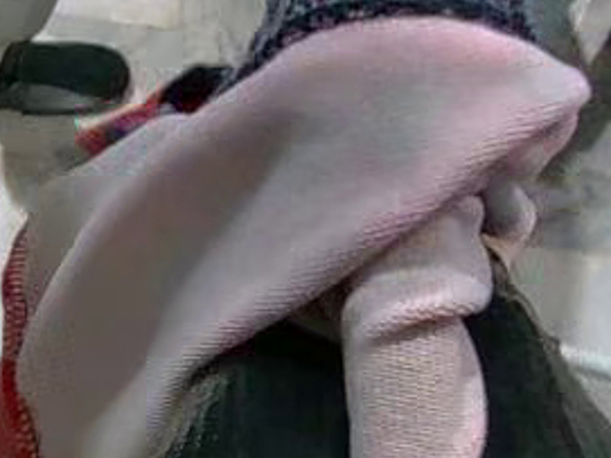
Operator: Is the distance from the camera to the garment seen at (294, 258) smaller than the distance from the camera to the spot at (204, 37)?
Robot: yes
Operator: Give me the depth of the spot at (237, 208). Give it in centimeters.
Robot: around 7.3 cm
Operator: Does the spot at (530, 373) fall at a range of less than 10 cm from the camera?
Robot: yes
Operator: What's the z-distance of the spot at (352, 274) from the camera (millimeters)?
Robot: around 67 mm
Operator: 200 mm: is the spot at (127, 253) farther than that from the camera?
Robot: no
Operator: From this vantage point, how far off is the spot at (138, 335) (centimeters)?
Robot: around 7.8 cm
